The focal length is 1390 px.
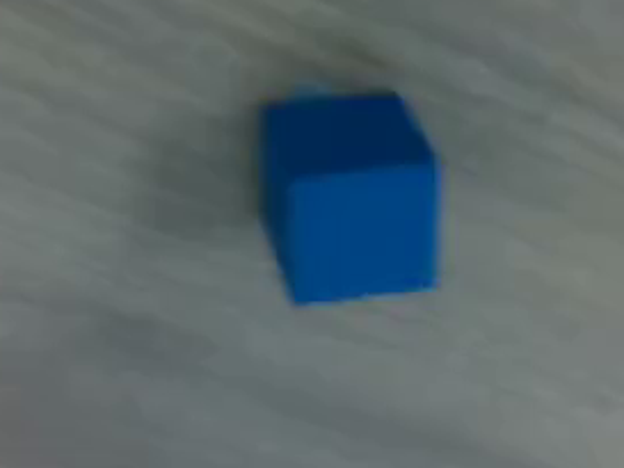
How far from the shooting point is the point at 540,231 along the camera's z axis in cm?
26.8

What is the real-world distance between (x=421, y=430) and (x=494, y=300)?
0.111 ft

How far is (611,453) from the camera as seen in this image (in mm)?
306

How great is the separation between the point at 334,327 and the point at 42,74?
0.259ft

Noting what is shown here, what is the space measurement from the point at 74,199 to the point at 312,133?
0.045 meters

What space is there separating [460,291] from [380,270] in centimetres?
4.4

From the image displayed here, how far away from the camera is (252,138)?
0.244m

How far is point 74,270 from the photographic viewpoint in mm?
252

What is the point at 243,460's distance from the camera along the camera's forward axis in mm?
286

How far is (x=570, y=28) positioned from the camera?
0.802ft

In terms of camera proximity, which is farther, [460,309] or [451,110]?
[460,309]

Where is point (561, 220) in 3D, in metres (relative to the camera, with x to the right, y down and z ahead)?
(0.047, -0.003, 0.268)

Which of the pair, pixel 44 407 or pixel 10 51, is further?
pixel 44 407

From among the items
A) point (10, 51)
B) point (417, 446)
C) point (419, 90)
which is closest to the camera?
point (10, 51)

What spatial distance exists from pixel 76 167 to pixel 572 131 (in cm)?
9.0

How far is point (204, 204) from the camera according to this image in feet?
0.819

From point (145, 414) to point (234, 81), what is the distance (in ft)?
0.243

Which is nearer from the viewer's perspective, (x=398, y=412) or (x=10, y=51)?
(x=10, y=51)

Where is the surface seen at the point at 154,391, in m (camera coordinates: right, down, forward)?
(-0.030, 0.030, 0.271)

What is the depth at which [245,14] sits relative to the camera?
0.230 metres

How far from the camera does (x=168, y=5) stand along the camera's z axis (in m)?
0.226

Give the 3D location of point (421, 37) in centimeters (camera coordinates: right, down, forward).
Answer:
(1.9, -3.4, 24.0)

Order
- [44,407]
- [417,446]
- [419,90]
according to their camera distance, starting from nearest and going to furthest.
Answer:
1. [419,90]
2. [44,407]
3. [417,446]
